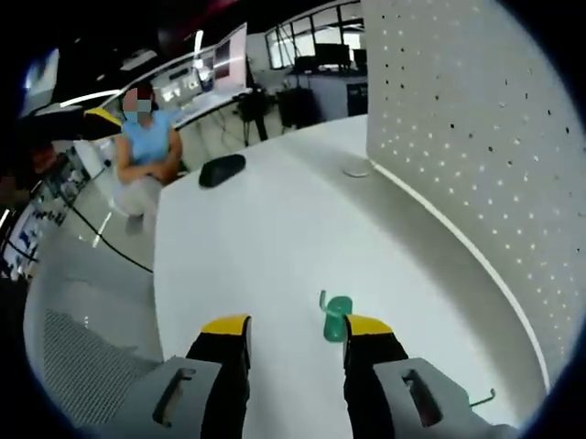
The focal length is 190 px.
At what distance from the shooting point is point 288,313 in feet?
0.567

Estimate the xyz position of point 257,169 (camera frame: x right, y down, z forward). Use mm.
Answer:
(-72, -106, 347)

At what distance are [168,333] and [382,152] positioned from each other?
0.388 m

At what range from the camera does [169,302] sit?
190mm

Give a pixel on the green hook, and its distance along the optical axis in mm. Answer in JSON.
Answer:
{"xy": [335, 316], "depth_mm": 156}

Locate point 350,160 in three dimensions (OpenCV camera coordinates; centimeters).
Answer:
(9.7, -12.0, 32.8)

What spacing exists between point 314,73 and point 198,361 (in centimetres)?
269.7

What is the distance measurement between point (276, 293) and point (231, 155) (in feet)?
0.954

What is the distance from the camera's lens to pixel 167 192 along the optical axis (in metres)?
0.359

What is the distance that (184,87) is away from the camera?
3221mm

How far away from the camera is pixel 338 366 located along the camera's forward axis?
5.24 inches

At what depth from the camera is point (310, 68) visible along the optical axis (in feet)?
6.473

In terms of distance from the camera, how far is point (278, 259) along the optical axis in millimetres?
215

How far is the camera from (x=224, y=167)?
13.24 inches

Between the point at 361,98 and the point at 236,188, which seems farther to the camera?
the point at 361,98

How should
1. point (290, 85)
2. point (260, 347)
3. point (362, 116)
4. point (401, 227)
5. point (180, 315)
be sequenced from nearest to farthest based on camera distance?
1. point (260, 347)
2. point (180, 315)
3. point (401, 227)
4. point (362, 116)
5. point (290, 85)

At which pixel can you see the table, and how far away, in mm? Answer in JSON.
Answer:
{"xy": [256, 238], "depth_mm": 239}

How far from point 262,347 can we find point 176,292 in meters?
0.131

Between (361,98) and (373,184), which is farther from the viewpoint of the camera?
(361,98)
